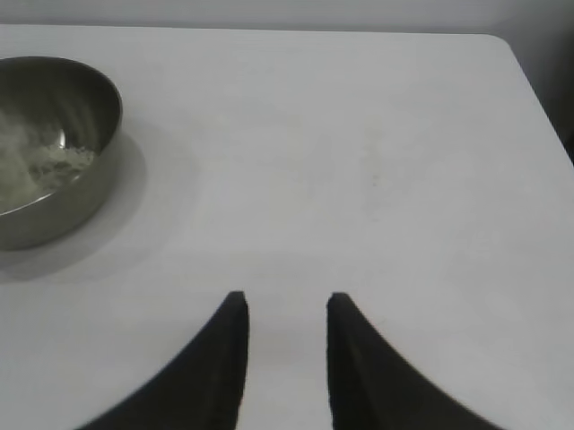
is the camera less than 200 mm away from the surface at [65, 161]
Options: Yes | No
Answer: No
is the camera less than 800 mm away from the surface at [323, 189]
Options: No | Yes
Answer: Yes
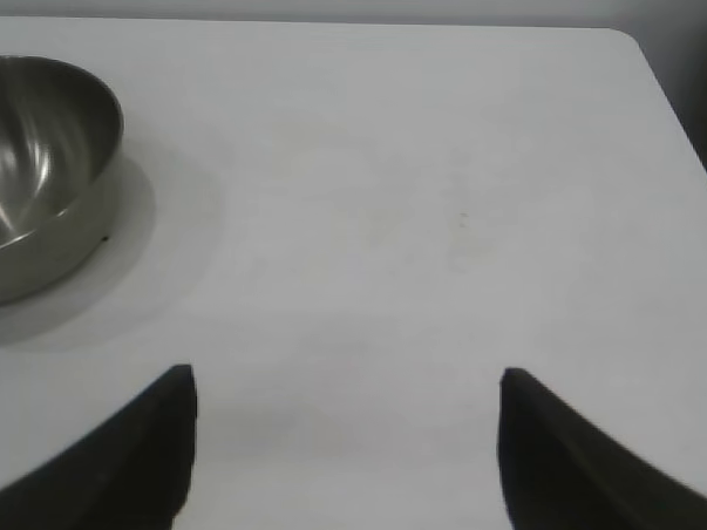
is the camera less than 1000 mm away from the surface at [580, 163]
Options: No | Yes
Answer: Yes
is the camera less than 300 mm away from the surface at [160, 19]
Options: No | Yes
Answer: No
